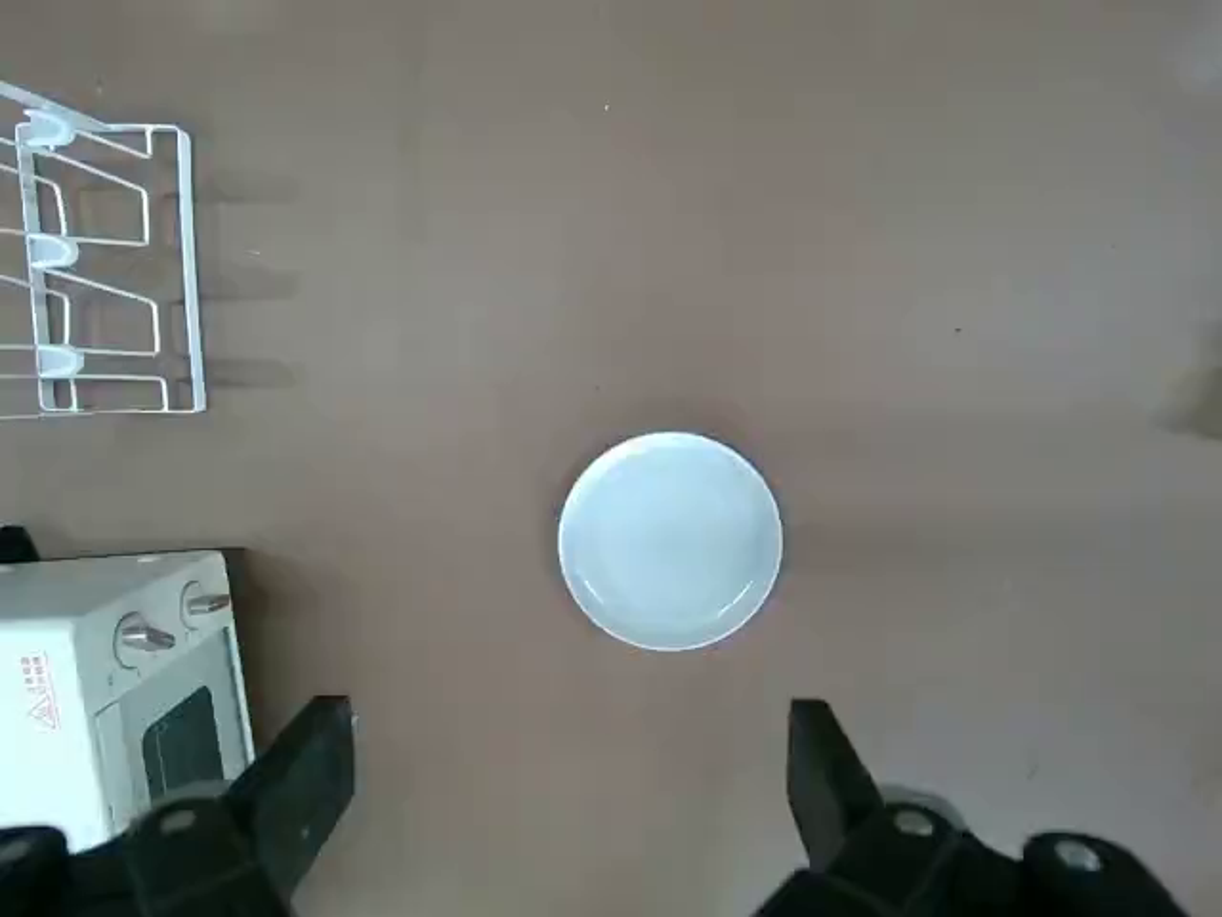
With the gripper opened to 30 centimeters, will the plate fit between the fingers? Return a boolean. true
